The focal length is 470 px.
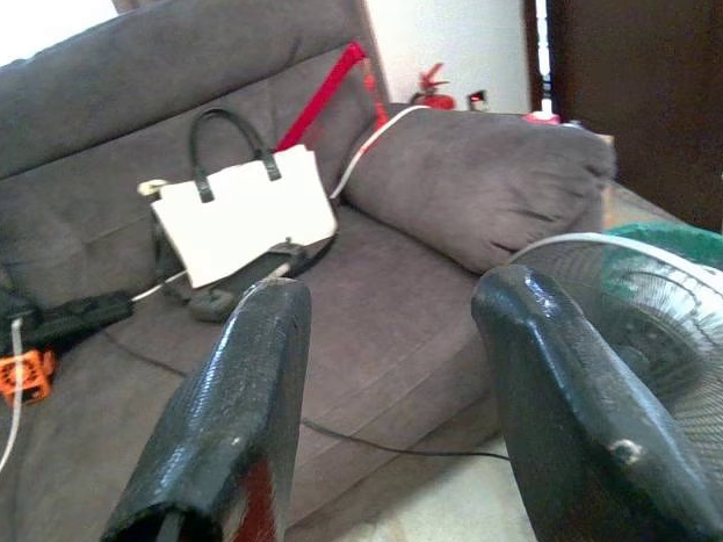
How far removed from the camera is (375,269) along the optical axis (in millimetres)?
746

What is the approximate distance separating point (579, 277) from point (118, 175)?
83.1 centimetres

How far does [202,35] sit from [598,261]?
859mm

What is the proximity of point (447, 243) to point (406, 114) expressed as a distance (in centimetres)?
40.3

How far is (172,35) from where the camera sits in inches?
36.28

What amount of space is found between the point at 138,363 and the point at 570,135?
720 millimetres

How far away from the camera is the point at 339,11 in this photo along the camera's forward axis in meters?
1.011

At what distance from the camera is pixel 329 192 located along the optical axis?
1001 mm

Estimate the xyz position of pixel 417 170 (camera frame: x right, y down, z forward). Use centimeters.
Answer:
(9.5, -17.2, 80.0)

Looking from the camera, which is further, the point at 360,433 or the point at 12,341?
the point at 12,341

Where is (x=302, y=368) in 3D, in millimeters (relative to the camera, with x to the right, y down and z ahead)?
(-11, 19, 90)

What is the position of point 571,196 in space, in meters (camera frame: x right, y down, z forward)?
(0.285, -0.101, 0.635)

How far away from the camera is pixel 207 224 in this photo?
0.821 meters

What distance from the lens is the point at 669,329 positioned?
0.421m

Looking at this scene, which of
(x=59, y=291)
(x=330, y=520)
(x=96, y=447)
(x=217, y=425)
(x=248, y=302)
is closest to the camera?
(x=217, y=425)

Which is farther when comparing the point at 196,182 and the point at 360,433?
the point at 196,182

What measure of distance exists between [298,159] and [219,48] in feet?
1.002

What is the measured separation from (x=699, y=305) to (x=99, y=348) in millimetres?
822

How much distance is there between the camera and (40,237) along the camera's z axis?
88.2 centimetres

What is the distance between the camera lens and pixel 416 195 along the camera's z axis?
77.9cm

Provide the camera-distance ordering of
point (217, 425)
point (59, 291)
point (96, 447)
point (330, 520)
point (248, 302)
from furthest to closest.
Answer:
point (59, 291), point (330, 520), point (96, 447), point (248, 302), point (217, 425)

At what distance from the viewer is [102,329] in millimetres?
830

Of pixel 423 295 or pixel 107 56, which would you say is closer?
pixel 423 295
